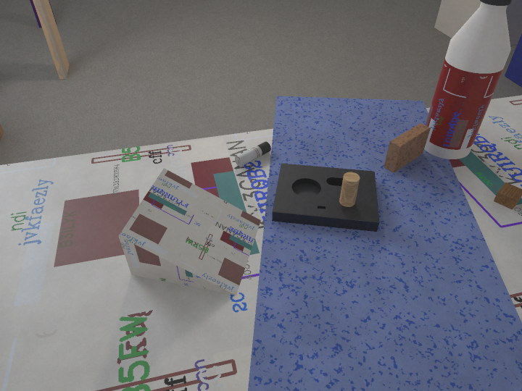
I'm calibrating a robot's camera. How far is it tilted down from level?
41 deg
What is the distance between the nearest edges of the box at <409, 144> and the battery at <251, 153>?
14.5 cm
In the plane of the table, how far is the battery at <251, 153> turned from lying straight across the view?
42 deg
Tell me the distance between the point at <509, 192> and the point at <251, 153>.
30.1 cm
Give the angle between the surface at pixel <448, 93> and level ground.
90 deg
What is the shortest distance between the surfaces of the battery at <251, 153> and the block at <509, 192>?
27.1 cm
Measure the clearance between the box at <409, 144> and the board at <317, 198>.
3.0 cm
